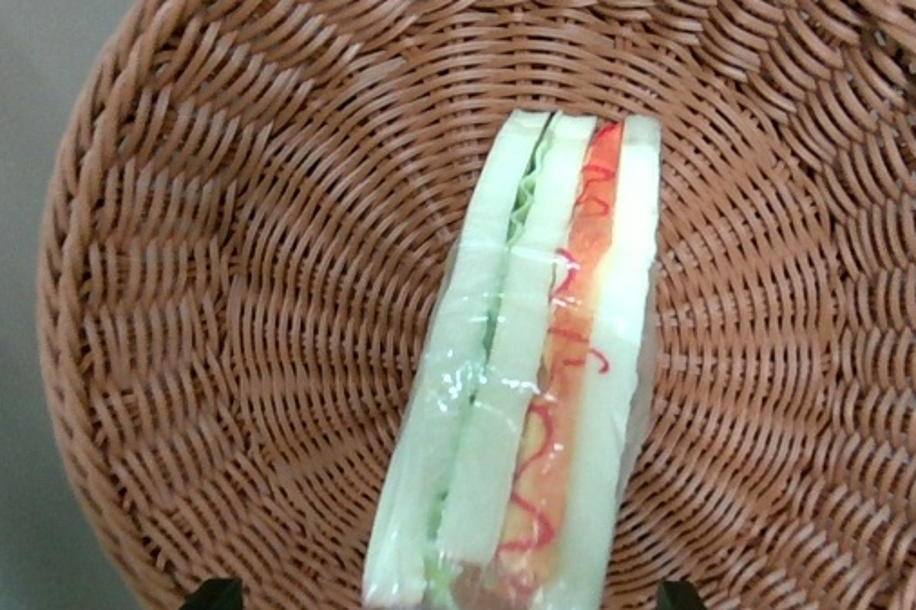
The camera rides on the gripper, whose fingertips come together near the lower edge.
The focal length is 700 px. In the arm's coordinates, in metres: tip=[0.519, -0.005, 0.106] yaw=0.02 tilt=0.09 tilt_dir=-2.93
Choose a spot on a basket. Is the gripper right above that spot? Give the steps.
Basket: at (142, 357)
Going straight down, the gripper lands at: (456, 590)
Error right in the picture ≈ -0.115 m
Error up in the picture ≈ 0.043 m
Picture right, in the arm's axes = (cos(yaw), sin(yaw)) = (cos(0.02), sin(0.02)) = (1.000, 0.020)
Picture up, in the arm's axes = (-sin(yaw), cos(yaw)) = (-0.020, 1.000)
Move = error right × picture right + error up × picture up = -0.115 × (1.000, 0.020) + 0.043 × (-0.020, 1.000) = (-0.116, 0.041) m
Goal = tip + move = (0.519, -0.005) + (-0.116, 0.041) = (0.403, 0.036) m
Length of the move = √((-0.116)² + 0.041²) = 0.123 m
Lined up (within 0.02 m)? 0.123 ≥ 0.02, so no
